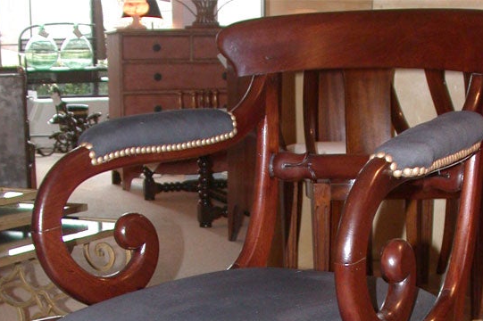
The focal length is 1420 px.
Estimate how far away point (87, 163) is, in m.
2.18
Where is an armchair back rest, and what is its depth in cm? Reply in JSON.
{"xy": [370, 62], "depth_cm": 248.0}
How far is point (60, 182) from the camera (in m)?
2.16
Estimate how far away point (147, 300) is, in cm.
223.4
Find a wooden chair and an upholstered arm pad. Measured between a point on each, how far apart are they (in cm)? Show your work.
Wooden chair: at (277, 309), depth ≈ 216.1 cm
Upholstered arm pad: at (158, 133), depth ≈ 226.3 cm
Difference across the image ≈ 34.1 cm
Depth difference = 226.3 − 216.1 = 10.2 cm
Total distance = √(difference across the image² + depth difference²) = √(34.1² + 10.2²) = 35.6 cm
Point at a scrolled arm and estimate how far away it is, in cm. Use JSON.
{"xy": [398, 252], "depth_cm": 202.2}
